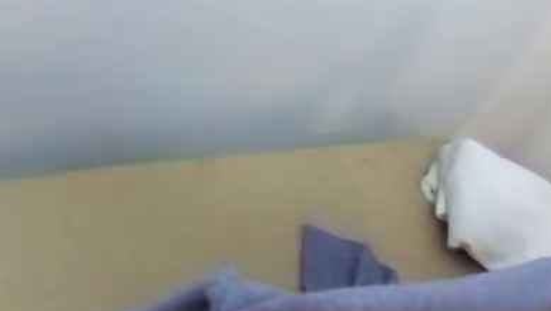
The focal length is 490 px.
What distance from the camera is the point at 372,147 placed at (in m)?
0.888

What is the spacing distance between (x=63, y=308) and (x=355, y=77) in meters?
0.584

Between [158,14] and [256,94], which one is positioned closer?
[158,14]

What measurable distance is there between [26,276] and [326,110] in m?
0.567

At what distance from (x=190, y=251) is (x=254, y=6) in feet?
1.015

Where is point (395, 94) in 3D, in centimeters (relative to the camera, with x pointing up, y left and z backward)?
(11.8, -23.4, -93.5)

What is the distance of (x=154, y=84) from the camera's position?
0.600m

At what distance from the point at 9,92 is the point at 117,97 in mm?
139

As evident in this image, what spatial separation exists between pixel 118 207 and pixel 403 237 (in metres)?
0.438

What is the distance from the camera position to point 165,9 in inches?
20.61

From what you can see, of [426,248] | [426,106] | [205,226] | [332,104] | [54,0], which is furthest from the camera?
[426,106]

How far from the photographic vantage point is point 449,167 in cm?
83.9

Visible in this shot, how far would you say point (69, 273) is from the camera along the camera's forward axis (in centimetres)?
48.5

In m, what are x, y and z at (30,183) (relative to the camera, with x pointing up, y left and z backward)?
(-0.031, 0.294, -0.540)

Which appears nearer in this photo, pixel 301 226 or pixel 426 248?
pixel 301 226

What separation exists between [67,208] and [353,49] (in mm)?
488

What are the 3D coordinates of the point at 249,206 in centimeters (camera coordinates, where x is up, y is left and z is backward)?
(-6.8, 3.4, -66.5)

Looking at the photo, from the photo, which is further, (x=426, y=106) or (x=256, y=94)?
(x=426, y=106)

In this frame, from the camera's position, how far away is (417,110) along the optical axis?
1038mm

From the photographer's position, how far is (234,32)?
0.606 metres

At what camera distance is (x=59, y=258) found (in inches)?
19.32

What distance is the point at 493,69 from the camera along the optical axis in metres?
1.075

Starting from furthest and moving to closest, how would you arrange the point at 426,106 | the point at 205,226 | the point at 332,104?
the point at 426,106, the point at 332,104, the point at 205,226
